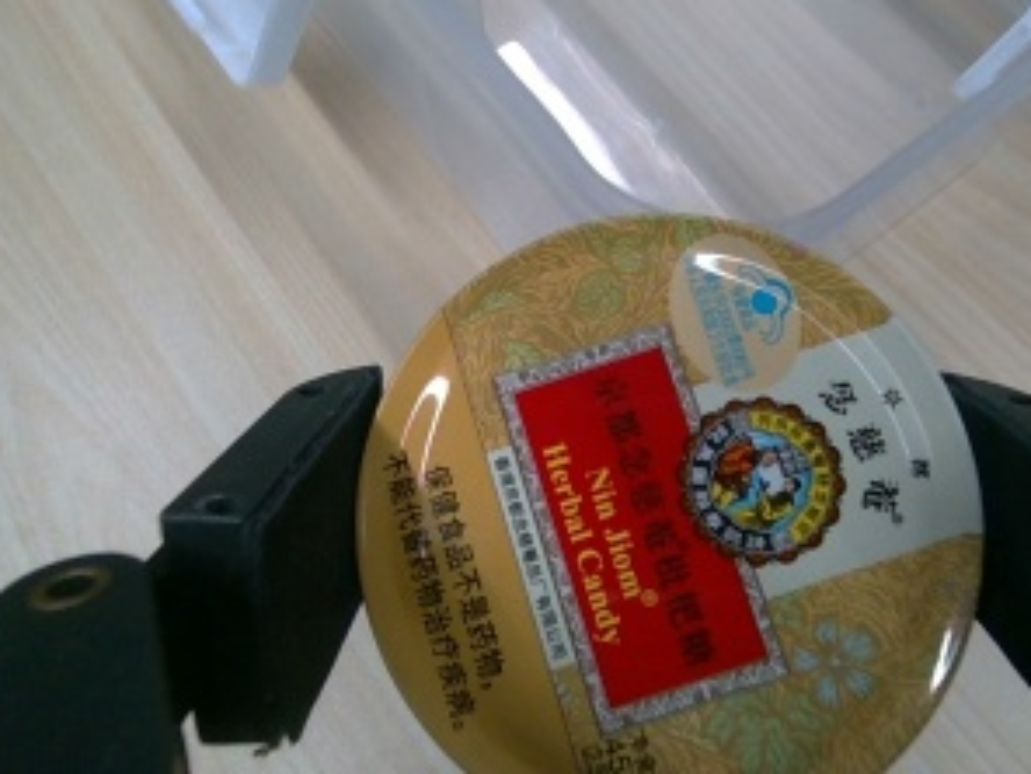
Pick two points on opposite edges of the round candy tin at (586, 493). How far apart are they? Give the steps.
Real span ~ 6.6 cm
Endpoints: (360, 493), (977, 493)
Span in the image = 977 - 360 = 617 px
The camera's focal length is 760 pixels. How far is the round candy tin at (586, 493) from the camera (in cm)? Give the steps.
Distance from the camera = focal length * real span / span in the image = 760 * 6.6 / 617 = 8.1 cm
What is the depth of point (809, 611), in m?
0.077
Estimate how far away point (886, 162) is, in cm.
26.1
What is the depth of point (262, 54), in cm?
18.8
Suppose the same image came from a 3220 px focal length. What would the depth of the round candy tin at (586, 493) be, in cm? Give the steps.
Distance from the camera = focal length * real span / span in the image = 3220 * 6.6 / 617 = 34.4 cm
